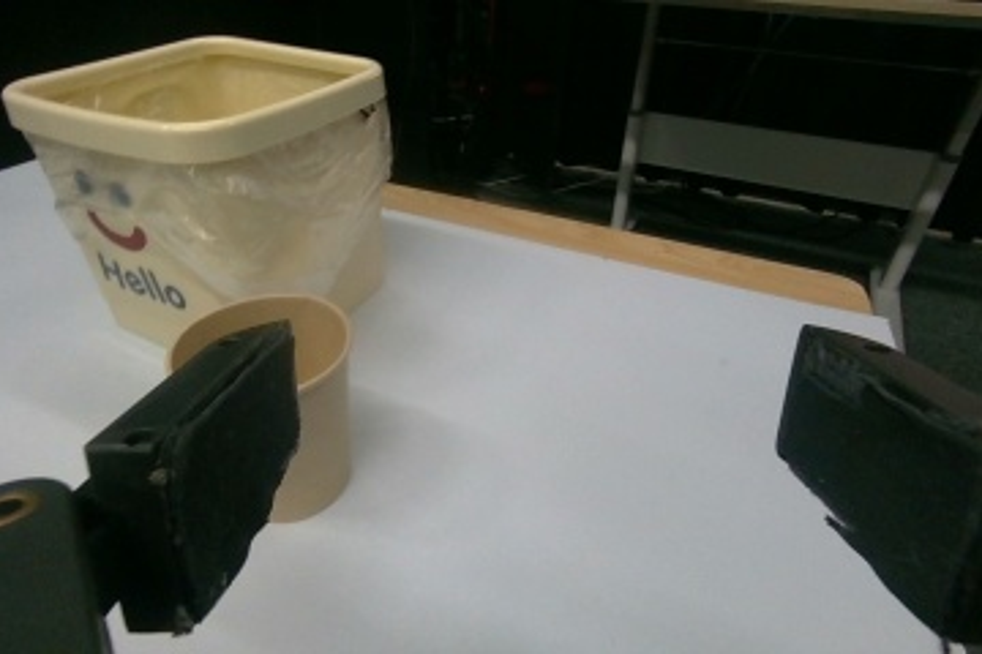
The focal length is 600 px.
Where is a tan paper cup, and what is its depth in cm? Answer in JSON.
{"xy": [317, 475], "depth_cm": 25.7}
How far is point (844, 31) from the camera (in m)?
1.553
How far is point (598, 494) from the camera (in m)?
0.285
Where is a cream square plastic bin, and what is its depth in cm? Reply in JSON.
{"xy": [208, 140], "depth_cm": 26.3}
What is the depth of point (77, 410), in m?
0.323
